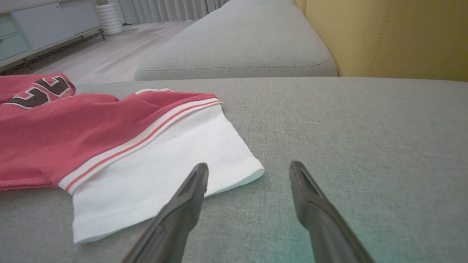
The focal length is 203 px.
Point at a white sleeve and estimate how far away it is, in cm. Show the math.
Position in the image: (159, 168)
Edges: (72, 203), (242, 139)
Apparent size = sqrt((242 - 72)^2 + (203 - 139)^2) = 182 px
Real size: about 13.7 cm
Depth = focal length * real size / apparent size = 203 * 13.7 / 182 = 15.3 cm
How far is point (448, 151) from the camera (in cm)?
16.6
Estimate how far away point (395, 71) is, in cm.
40.6
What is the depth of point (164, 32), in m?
2.635
